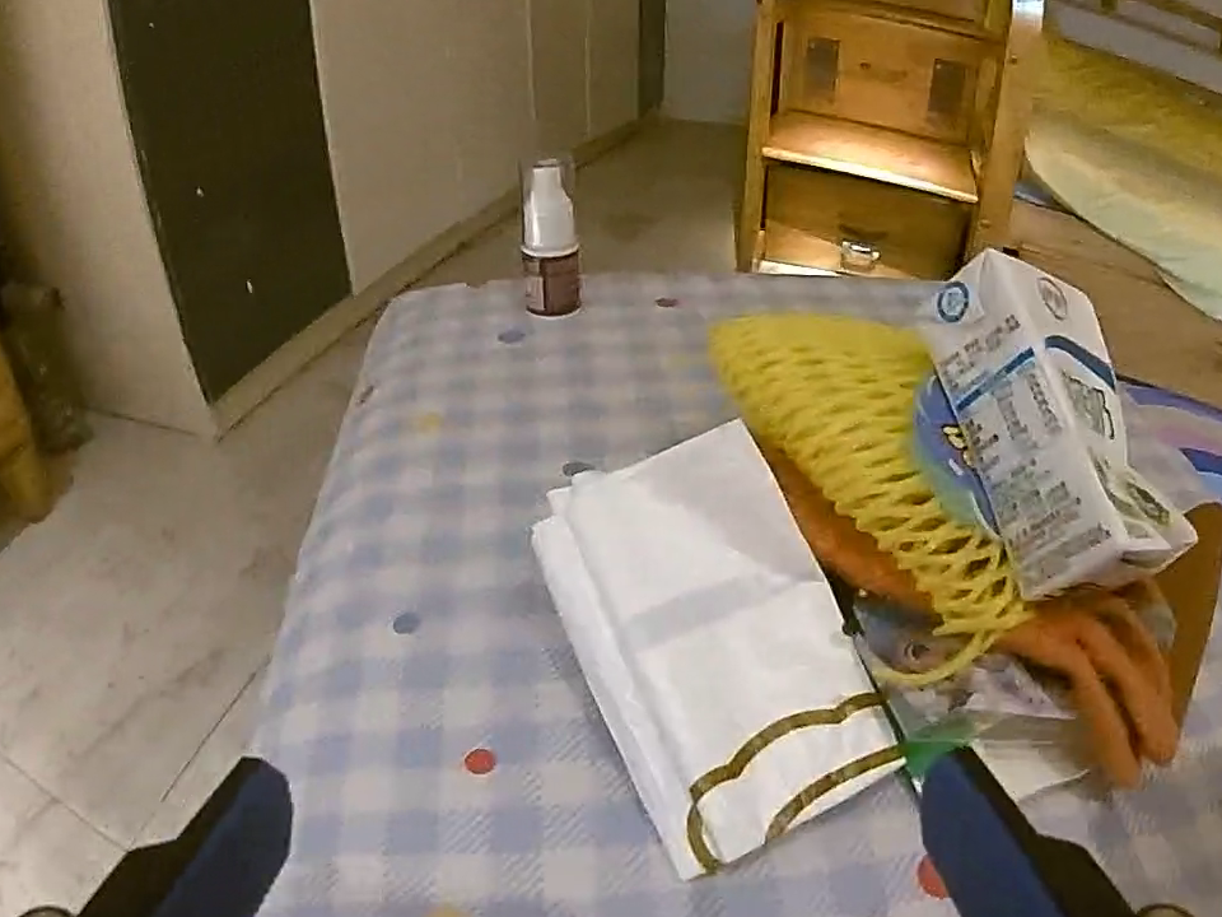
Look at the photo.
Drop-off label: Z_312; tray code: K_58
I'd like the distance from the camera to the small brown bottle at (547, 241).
The camera is 16.2 inches from the small brown bottle at (547, 241).
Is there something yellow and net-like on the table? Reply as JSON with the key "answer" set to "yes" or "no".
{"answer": "yes"}
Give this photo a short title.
Cluttered table with checked cloth
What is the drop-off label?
Z_312
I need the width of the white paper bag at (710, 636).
Probably around 3.1 inches.
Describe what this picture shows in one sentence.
A gripper's two dark fingers reach toward a checked tablecloth holding a small bottle, a folded white paper item with gold lines, and a pile with yellow foam netting and a white carton.
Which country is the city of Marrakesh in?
Morocco
